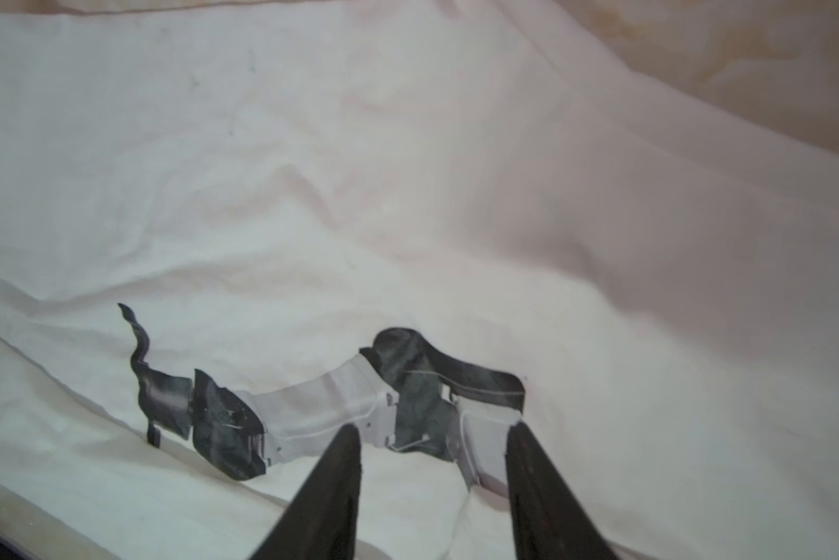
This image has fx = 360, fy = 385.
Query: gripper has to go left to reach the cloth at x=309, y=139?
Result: Yes.
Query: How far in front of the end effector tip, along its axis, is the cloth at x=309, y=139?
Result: That'd be 10.9 cm.
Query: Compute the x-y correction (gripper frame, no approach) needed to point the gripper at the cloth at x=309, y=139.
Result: Shift 5.4 cm to the left and 4.9 cm up.
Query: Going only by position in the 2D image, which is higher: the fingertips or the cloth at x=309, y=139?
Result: The cloth at x=309, y=139 is higher in the 2D image.
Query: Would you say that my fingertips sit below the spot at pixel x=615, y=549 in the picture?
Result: No.
